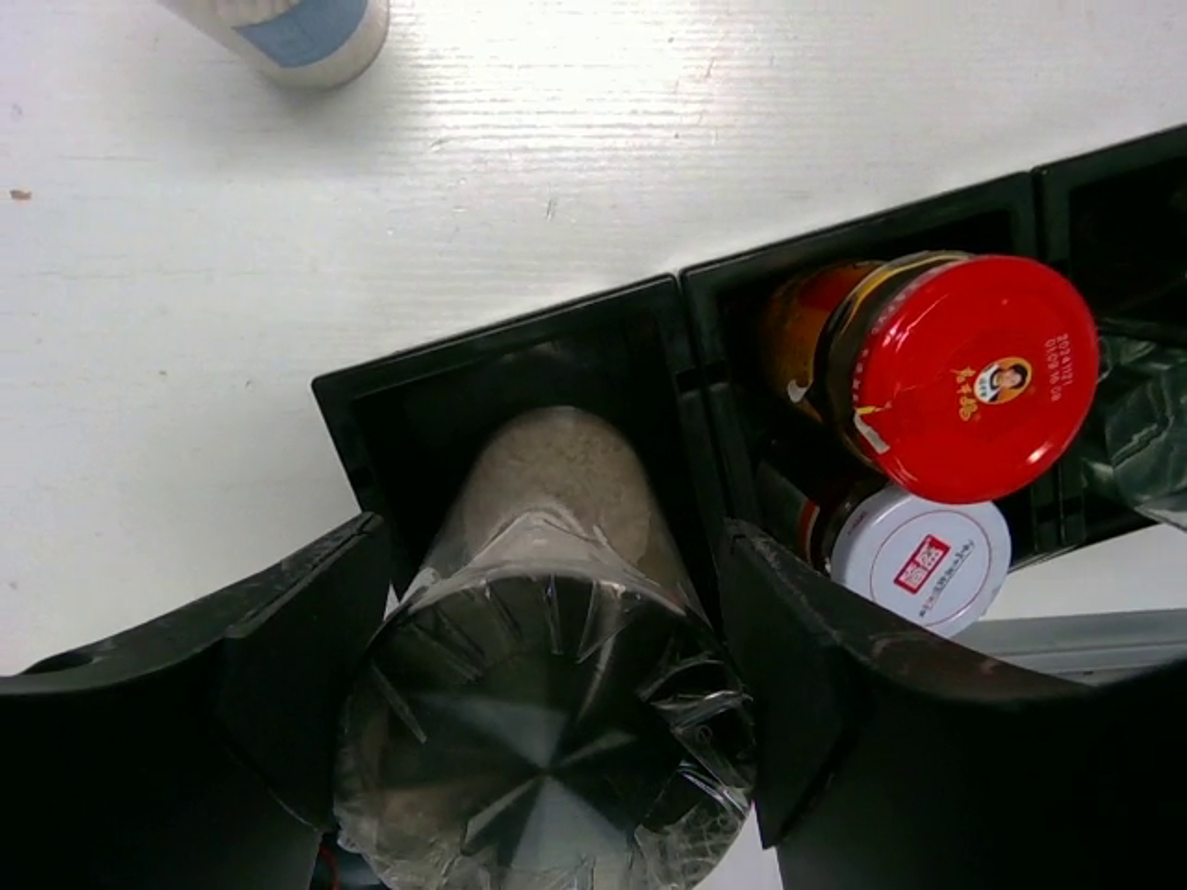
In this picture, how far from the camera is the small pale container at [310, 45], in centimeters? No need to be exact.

It's 22 cm away.

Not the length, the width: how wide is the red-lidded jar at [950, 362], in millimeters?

Best guess: 66 mm.

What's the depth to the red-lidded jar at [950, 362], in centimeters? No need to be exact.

18 cm from the camera.

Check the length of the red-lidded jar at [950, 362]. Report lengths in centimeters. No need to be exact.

close to 9 cm

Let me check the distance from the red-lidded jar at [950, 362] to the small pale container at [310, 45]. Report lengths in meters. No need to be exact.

I get 0.20 m.

